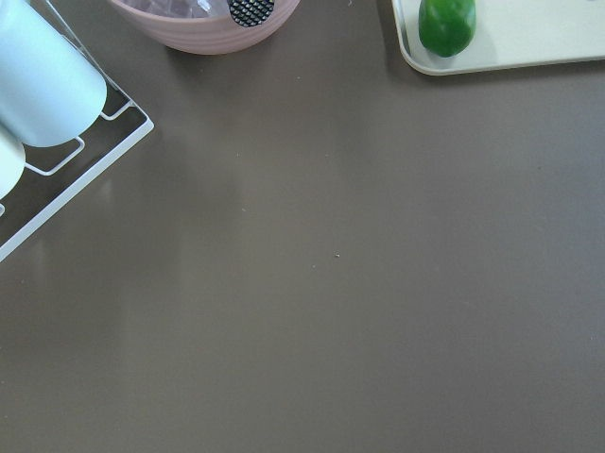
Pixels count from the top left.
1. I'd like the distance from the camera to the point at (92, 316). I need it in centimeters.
36.4 cm
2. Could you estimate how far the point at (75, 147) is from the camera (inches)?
15.5 in
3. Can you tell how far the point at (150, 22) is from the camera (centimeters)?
32.8 cm
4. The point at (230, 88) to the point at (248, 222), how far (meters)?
0.132 m
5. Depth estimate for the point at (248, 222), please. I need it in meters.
0.382 m
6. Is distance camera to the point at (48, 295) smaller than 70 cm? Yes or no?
yes
